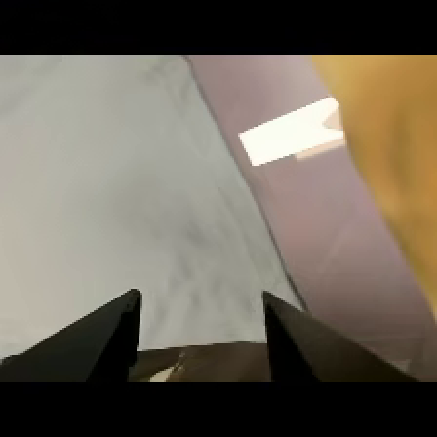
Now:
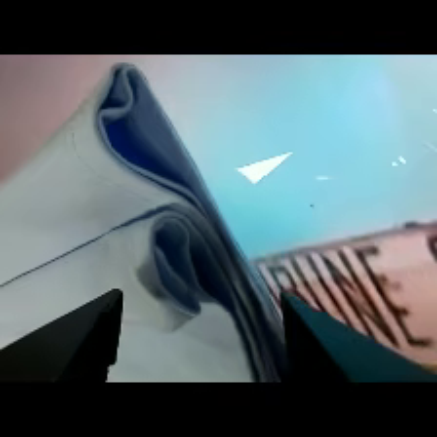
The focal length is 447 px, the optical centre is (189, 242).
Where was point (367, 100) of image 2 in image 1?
out of view
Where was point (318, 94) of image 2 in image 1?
out of view
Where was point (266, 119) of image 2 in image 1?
out of view
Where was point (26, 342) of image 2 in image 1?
on the gripper
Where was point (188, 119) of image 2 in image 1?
out of view
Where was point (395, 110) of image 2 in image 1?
out of view
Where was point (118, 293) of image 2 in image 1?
on the gripper
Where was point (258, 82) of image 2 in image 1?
out of view
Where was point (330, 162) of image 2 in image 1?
out of view
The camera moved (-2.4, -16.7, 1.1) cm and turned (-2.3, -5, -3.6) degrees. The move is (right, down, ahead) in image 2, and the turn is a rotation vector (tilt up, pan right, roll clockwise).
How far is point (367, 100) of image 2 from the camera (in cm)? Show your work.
Same point in image 1: out of view, so can't triangulate
Depth ≈ 12.7 cm
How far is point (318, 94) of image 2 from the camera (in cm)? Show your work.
Same point in image 1: out of view, so can't triangulate
Depth ≈ 13.4 cm
